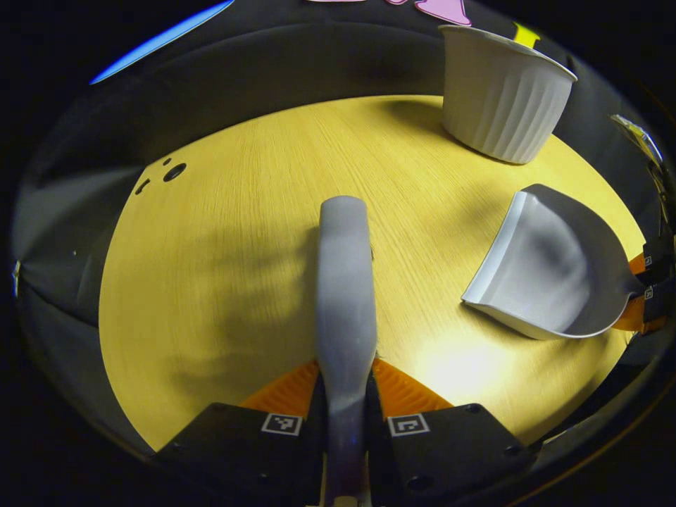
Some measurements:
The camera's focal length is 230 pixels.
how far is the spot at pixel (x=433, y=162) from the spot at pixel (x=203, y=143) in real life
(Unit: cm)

Roughly 41.3cm in a straight line.

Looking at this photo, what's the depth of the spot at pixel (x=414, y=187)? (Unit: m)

Estimated at 0.233m.

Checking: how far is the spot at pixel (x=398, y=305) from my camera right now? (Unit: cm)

It's 17.2cm away.

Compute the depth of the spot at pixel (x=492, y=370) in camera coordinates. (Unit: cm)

I'd estimate 13.4cm.

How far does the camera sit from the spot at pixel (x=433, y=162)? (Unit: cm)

That's 25.4cm.

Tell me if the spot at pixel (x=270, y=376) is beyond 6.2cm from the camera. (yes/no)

yes

